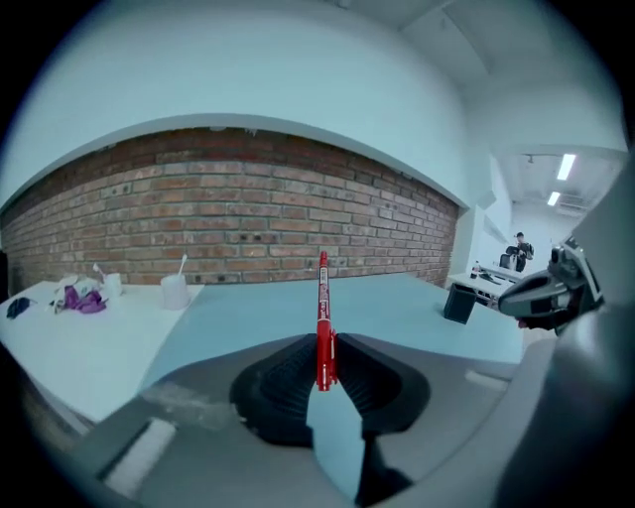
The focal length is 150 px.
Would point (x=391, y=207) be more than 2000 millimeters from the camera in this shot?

No

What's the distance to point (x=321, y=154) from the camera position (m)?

0.628 meters

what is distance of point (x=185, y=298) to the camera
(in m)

0.387 meters

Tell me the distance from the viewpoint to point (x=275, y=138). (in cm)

53.8 centimeters

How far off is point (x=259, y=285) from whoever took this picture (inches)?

25.1 inches

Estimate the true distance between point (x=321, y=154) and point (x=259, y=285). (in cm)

67.3 centimeters

